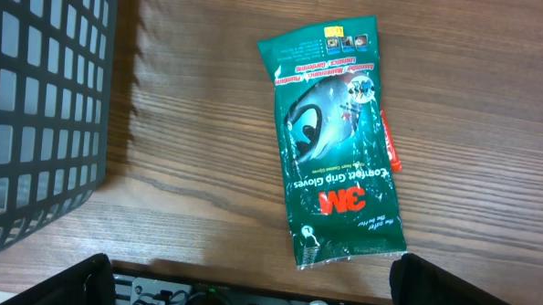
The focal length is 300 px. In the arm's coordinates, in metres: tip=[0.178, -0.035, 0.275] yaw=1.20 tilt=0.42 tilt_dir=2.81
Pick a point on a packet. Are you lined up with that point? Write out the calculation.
Packet: pixel (320, 58)
Going straight down, the gripper lands at: (260, 182)
Offset right in the picture ≈ 0.069 m
Offset up in the picture ≈ 0.146 m
Picture right, in the arm's axes = (cos(yaw), sin(yaw)) = (cos(1.20), sin(1.20)) = (0.362, 0.932)
Picture up, in the arm's axes = (-sin(yaw), cos(yaw)) = (-0.932, 0.362)
Move = offset right × picture right + offset up × picture up = 0.069 × (0.362, 0.932) + 0.146 × (-0.932, 0.362) = (-0.111, 0.117) m
Target = tip + move = (0.178, -0.035) + (-0.111, 0.117) = (0.067, 0.082) m
Length of the move = √((-0.111)² + 0.117²) = 0.161 m
Lined up (within 0.02 m)? 0.161 ≥ 0.02, so no
